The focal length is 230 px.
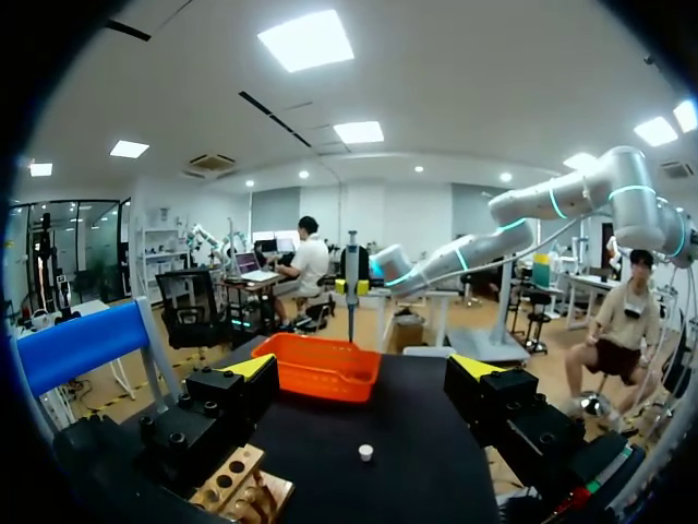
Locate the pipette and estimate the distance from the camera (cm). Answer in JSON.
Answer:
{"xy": [351, 274], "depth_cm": 45.5}

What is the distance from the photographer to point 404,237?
5.199 metres

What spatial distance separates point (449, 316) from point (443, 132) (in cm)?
272.2

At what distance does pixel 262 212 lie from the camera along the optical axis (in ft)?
19.281

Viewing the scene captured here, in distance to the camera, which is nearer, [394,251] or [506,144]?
[394,251]

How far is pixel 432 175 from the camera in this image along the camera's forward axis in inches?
173.62

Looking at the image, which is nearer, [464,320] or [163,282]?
[163,282]

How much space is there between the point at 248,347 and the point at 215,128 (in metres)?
2.960

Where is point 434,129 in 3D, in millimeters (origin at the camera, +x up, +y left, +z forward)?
(1928, -999, 2569)

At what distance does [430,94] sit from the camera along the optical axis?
1.774 m

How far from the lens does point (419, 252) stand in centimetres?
517.5

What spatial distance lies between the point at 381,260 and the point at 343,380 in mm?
369

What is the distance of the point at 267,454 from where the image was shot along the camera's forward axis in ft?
0.922

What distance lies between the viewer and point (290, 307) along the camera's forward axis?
3.265m

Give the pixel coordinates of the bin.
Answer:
(322,368)

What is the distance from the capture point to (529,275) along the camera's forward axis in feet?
10.104

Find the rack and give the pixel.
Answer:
(235, 487)

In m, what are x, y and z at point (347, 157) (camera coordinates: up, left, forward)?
(1.962, 0.219, 3.608)

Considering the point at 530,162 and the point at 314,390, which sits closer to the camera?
the point at 314,390

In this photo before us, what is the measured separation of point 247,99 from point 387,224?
4033 millimetres
